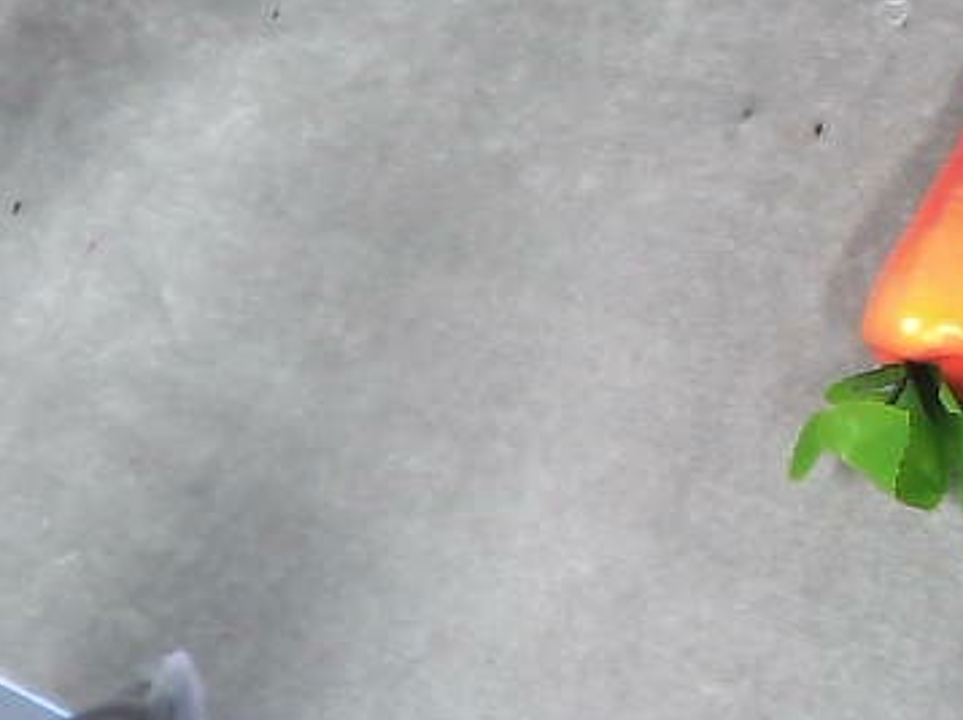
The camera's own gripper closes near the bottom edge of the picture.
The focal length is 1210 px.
the carrot @ column 948, row 295 distance to camera - 0.312m
in-plane offset from the tool axis to the carrot @ column 948, row 295 - Right: 0.083m; up: 0.000m
